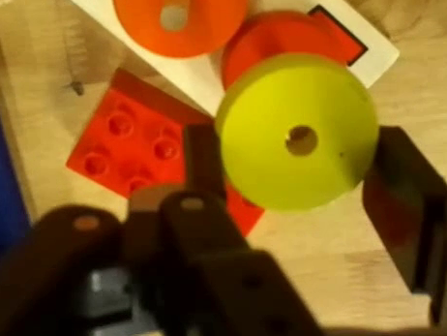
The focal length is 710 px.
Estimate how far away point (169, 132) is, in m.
0.223
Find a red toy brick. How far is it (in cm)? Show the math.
Position in the image: (127, 137)
Opposite edges: (114, 190), (166, 94)
Span in the image = √((166 - 114)² + (190 - 94)²) = 109 px
Physical span ≈ 3.6 cm
Depth = focal length · physical span / span in the image = 710 · 3.6 / 109 = 23.4 cm
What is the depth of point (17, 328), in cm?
9.3
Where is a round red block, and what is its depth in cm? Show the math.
Position in the image: (276, 34)
Opposite edges: (223, 55), (326, 31)
Span in the image = √((326 - 223)² + (55 - 31)²) = 106 px
Physical span ≈ 3.1 cm
Depth = focal length · physical span / span in the image = 710 · 3.1 / 106 = 20.8 cm
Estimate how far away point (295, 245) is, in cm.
25.6
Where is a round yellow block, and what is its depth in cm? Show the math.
Position in the image: (281, 171)
Opposite edges: (220, 145), (377, 118)
Span in the image = √((377 - 220)² + (145 - 118)²) = 159 px
Physical span ≈ 3.5 cm
Depth = focal length · physical span / span in the image = 710 · 3.5 / 159 = 15.6 cm
